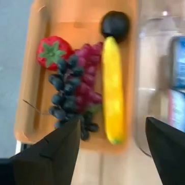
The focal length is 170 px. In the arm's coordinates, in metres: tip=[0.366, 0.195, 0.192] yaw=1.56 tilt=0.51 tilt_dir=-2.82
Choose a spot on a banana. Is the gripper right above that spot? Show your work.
Banana: pixel (112, 88)
Where the gripper would land: (124, 118)
Offset right in the image ≈ -0.019 m
Offset up in the image ≈ 0.051 m
Image right, in the arm's axes = (cos(yaw), sin(yaw)) = (cos(1.56), sin(1.56)) = (0.011, 1.000)
Image up, in the arm's axes = (-sin(yaw), cos(yaw)) = (-1.000, 0.011)
Move = offset right * image right + offset up * image up = -0.019 * (0.011, 1.000) + 0.051 * (-1.000, 0.011) = (-0.051, -0.018) m
Target = tip + move = (0.366, 0.195) + (-0.051, -0.018) = (0.315, 0.177) m
Distance to move = sqrt((-0.051)^2 + (-0.018)^2) = 0.054 m
Lined up (within 0.02 m)? 0.054 >= 0.02, so no
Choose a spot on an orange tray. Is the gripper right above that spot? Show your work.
Orange tray: pixel (33, 77)
Where the gripper would land: (124, 118)
Offset right in the image ≈ -0.165 m
Offset up in the image ≈ 0.075 m
Image right, in the arm's axes = (cos(yaw), sin(yaw)) = (cos(1.56), sin(1.56)) = (0.011, 1.000)
Image up, in the arm's axes = (-sin(yaw), cos(yaw)) = (-1.000, 0.011)
Move = offset right * image right + offset up * image up = -0.165 * (0.011, 1.000) + 0.075 * (-1.000, 0.011) = (-0.077, -0.164) m
Target = tip + move = (0.366, 0.195) + (-0.077, -0.164) = (0.289, 0.031) m
Distance to move = sqrt((-0.077)^2 + (-0.164)^2) = 0.181 m
Lined up (within 0.02 m)? 0.181 >= 0.02, so no
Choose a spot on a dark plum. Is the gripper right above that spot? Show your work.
Dark plum: pixel (114, 23)
Where the gripper would land: (124, 118)
Offset right in the image ≈ -0.013 m
Offset up in the image ≈ 0.160 m
Image right, in the arm's axes = (cos(yaw), sin(yaw)) = (cos(1.56), sin(1.56)) = (0.011, 1.000)
Image up, in the arm's axes = (-sin(yaw), cos(yaw)) = (-1.000, 0.011)
Move = offset right * image right + offset up * image up = -0.013 * (0.011, 1.000) + 0.160 * (-1.000, 0.011) = (-0.160, -0.011) m
Target = tip + move = (0.366, 0.195) + (-0.160, -0.011) = (0.206, 0.184) m
Distance to move = sqrt((-0.160)^2 + (-0.011)^2) = 0.160 m
Lined up (within 0.02 m)? 0.160 >= 0.02, so no
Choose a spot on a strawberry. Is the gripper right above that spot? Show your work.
Strawberry: pixel (52, 51)
Where the gripper would land: (124, 118)
Offset right in the image ≈ -0.117 m
Offset up in the image ≈ 0.113 m
Image right, in the arm's axes = (cos(yaw), sin(yaw)) = (cos(1.56), sin(1.56)) = (0.011, 1.000)
Image up, in the arm's axes = (-sin(yaw), cos(yaw)) = (-1.000, 0.011)
Move = offset right * image right + offset up * image up = -0.117 * (0.011, 1.000) + 0.113 * (-1.000, 0.011) = (-0.114, -0.116) m
Target = tip + move = (0.366, 0.195) + (-0.114, -0.116) = (0.252, 0.079) m
Distance to move = sqrt((-0.114)^2 + (-0.116)^2) = 0.163 m
Lined up (within 0.02 m)? 0.163 >= 0.02, so no
